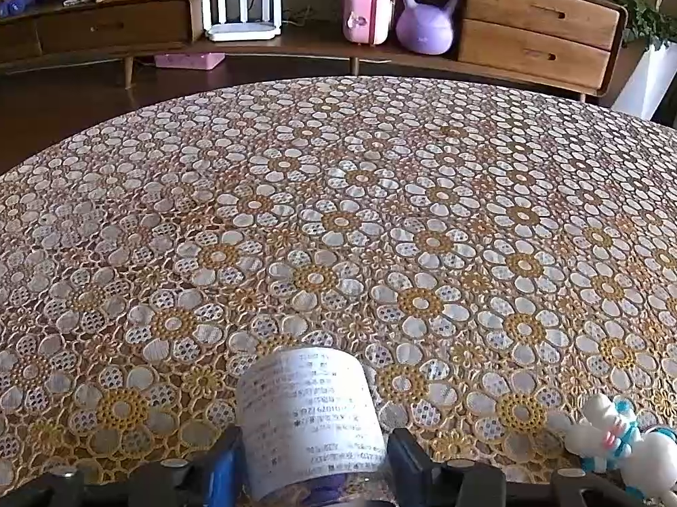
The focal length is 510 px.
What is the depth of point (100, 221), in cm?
25.6
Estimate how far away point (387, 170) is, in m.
0.295
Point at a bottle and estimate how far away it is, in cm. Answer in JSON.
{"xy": [308, 421], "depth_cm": 12.3}
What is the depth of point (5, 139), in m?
1.341
